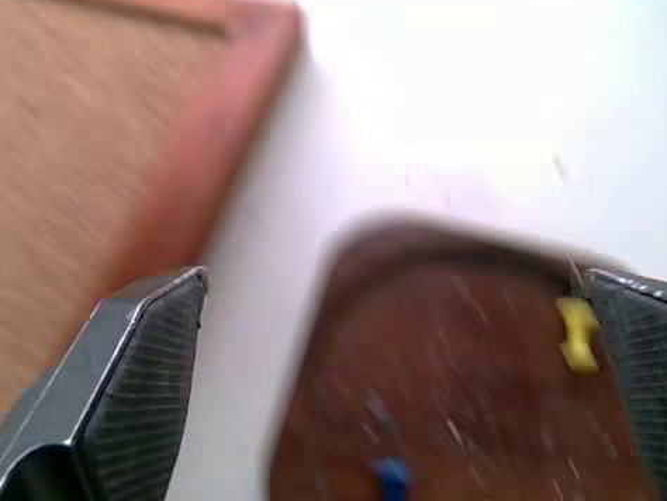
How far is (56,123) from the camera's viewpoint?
0.160m

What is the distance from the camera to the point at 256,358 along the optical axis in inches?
5.50

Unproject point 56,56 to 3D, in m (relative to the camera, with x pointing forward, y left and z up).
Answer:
(0.171, 0.088, 0.061)

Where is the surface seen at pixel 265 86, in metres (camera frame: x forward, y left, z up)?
(0.170, 0.021, 0.050)

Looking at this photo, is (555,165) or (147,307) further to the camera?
(555,165)

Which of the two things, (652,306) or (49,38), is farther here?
(49,38)

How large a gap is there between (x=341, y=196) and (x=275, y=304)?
3.7 centimetres

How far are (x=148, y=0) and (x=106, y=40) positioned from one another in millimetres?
21

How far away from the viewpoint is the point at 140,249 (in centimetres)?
14.5

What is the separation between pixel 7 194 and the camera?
5.89 inches

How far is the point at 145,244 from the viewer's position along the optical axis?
0.478 ft

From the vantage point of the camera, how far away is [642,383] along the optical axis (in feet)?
0.292

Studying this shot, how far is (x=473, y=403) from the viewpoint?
0.137 meters

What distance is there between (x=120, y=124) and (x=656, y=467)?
0.500 feet

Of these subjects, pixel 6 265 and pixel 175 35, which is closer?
pixel 6 265

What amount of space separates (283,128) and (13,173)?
0.259 feet

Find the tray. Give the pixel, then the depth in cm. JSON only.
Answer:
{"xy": [483, 424], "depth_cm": 13.5}

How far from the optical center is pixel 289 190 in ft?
0.522
